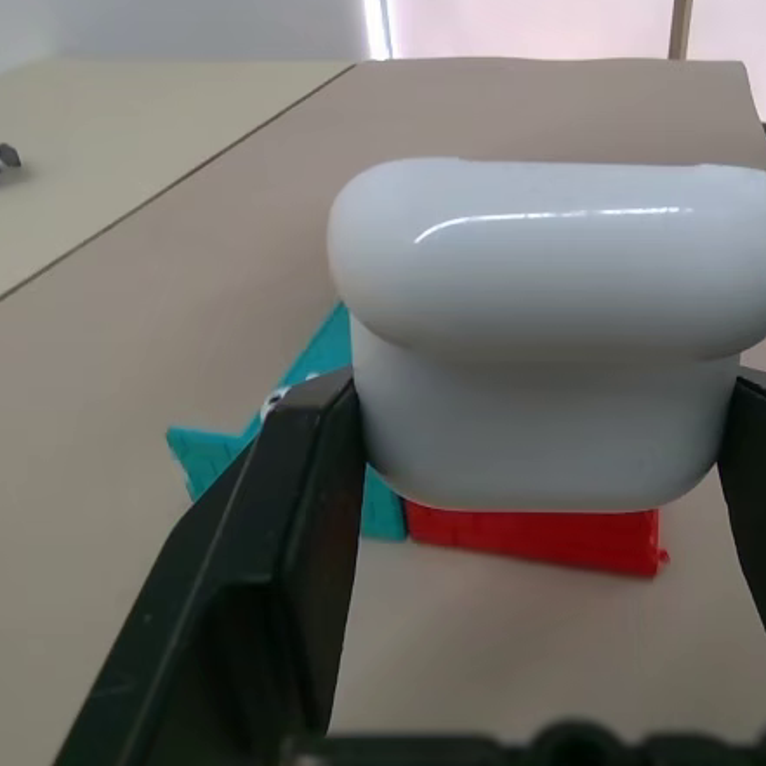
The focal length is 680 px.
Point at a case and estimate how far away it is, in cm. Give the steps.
Location: (565, 356)
Endpoints: (353, 333), (763, 340)
Apparent span = sqrt((763 - 353)**2 + (340 - 333)**2) = 410 px
Real span ~ 4.8 cm
Distance from the camera = focal length * real span / apparent span = 680 * 4.8 / 410 = 8.0 cm
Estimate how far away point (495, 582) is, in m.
0.18
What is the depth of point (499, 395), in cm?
8.4
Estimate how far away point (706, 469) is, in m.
0.09
